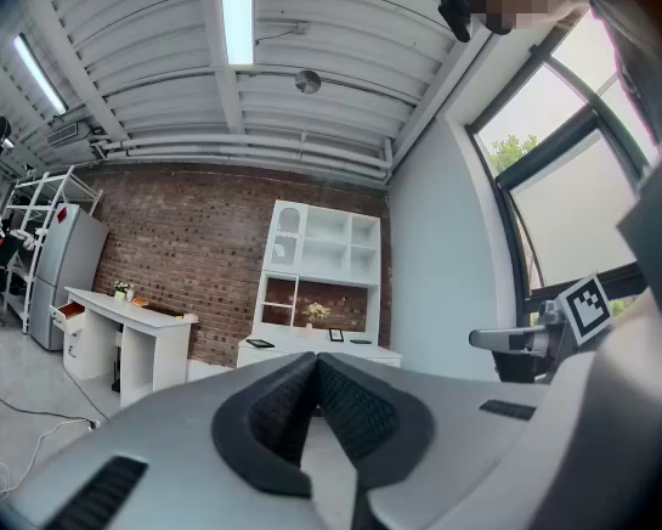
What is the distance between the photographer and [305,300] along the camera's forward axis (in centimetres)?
167.8

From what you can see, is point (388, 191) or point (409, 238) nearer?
point (409, 238)

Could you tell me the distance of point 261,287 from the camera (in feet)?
4.369

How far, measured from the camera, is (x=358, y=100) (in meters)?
1.421

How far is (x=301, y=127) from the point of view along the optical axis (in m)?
1.750

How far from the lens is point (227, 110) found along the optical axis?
4.186 feet

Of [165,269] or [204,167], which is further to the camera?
[204,167]

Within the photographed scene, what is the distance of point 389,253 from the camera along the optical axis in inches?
79.77

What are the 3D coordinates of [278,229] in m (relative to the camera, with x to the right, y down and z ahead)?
(-0.429, -0.297, 1.454)

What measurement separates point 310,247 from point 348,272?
441 millimetres

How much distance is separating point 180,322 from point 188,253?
0.723m

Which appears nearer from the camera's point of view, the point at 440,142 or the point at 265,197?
the point at 440,142

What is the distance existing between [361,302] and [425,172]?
1435mm

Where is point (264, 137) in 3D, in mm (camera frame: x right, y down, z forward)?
(-629, -1239, 1486)

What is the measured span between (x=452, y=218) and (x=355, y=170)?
1.115m

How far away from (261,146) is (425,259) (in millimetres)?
2041

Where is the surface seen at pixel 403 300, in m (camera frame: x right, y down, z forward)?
(0.709, 0.349, 1.727)

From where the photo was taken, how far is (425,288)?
4.851ft

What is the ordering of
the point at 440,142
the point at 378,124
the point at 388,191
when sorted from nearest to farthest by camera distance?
the point at 440,142
the point at 378,124
the point at 388,191

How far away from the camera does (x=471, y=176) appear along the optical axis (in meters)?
1.084

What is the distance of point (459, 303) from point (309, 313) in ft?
3.802

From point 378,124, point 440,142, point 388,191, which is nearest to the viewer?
point 440,142

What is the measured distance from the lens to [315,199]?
196.1 centimetres
